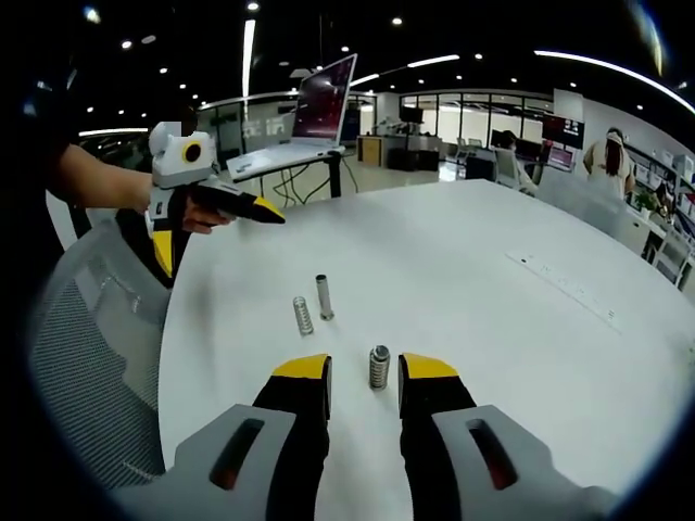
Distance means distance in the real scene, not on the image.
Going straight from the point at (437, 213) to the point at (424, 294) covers 32.2 cm.
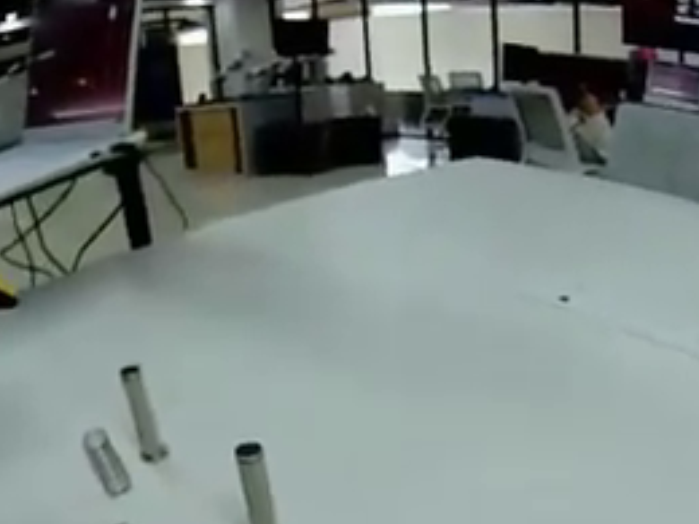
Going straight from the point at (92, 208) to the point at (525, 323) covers 417.4 cm.
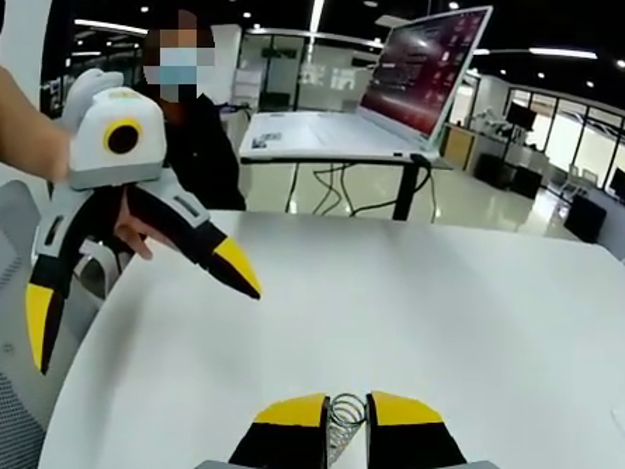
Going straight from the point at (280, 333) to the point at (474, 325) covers 22.2 cm.
